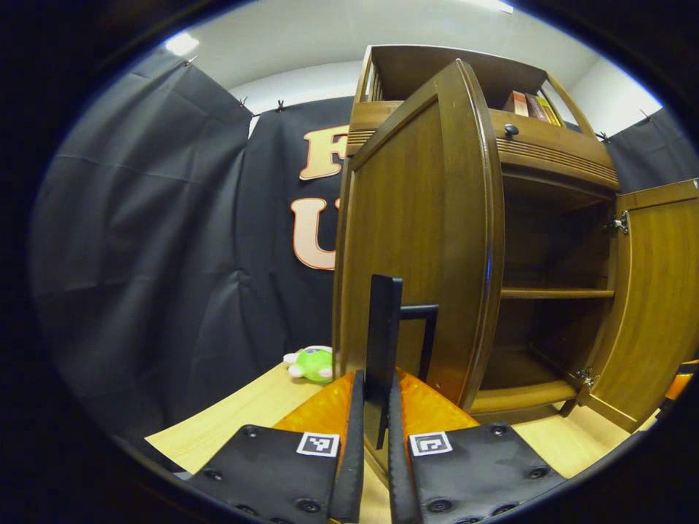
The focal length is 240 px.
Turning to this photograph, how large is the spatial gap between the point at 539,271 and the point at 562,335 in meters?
0.25

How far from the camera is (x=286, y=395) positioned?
495 millimetres

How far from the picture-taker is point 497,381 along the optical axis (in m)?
0.41

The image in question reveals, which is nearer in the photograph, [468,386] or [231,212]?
[468,386]

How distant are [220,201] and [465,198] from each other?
1.00 metres

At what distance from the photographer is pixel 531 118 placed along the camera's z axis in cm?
26.0

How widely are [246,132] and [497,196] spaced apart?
4.215 ft

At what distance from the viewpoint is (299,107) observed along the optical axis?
0.96m

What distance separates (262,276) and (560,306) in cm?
110.5

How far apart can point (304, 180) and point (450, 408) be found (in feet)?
3.20

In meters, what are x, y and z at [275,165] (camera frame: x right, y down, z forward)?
(-0.357, -0.512, 0.975)

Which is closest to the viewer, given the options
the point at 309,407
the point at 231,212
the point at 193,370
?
the point at 309,407

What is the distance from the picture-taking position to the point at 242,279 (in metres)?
0.94

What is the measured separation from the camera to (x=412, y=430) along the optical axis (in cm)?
6.4

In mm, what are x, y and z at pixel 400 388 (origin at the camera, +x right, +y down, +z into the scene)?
(25, 74, 101)

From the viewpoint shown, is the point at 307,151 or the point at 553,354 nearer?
the point at 553,354

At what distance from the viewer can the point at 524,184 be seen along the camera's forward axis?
0.31m

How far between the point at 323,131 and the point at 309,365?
3.376ft

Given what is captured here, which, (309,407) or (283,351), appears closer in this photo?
(309,407)

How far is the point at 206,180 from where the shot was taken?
76.4 cm

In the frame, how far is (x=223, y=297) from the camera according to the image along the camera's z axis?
85.8cm

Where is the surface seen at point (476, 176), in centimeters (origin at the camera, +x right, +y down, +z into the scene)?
(7.0, -5.6, 10.9)

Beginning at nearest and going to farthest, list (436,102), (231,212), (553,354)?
1. (436,102)
2. (553,354)
3. (231,212)
